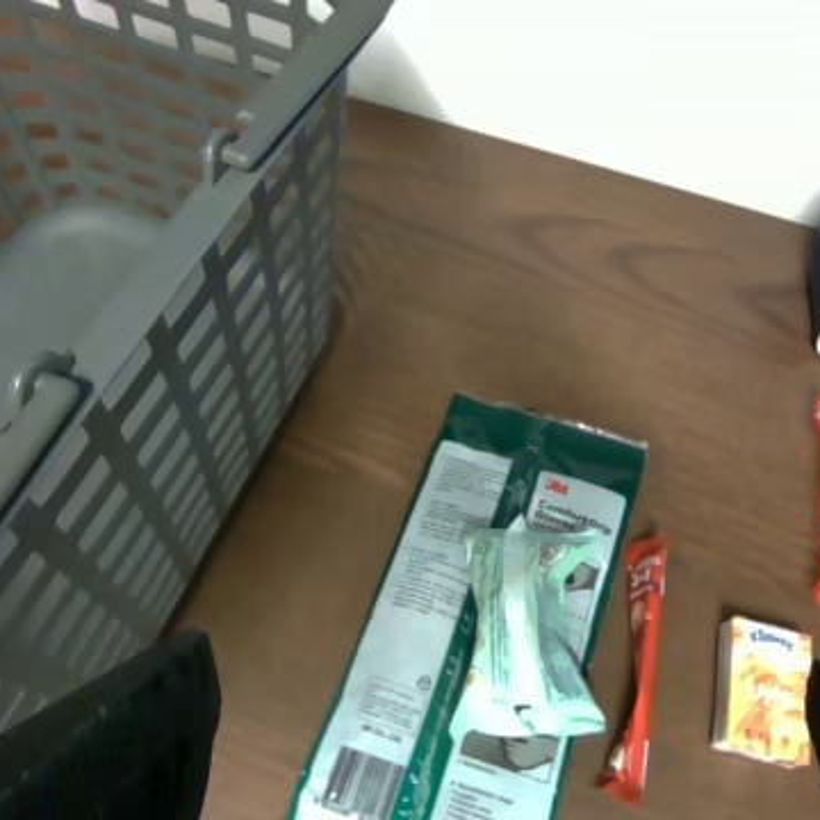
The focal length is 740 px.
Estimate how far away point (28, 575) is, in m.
0.23
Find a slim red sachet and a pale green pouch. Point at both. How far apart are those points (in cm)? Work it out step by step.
Slim red sachet: at (622, 777), depth ≈ 40.0 cm
Pale green pouch: at (527, 691), depth ≈ 39.0 cm
Gap in the image plane ≈ 7.3 cm
Depth gap = 40.0 − 39.0 = 1.0 cm
Distance = √(gap in the image plane² + depth gap²) = √(7.3² + 1.0²) = 7.4 cm
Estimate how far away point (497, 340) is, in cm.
56.0
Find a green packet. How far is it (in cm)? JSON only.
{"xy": [531, 465], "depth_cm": 49.6}
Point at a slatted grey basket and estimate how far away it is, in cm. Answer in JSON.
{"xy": [60, 158], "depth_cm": 49.9}
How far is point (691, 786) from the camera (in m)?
0.42
